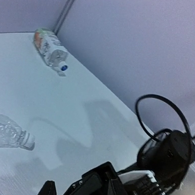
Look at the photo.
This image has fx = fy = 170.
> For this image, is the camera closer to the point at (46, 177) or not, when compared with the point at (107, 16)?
yep
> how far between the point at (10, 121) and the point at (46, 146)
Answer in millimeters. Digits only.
103
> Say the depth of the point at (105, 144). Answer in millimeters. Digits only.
480
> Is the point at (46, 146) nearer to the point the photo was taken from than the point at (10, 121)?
nope
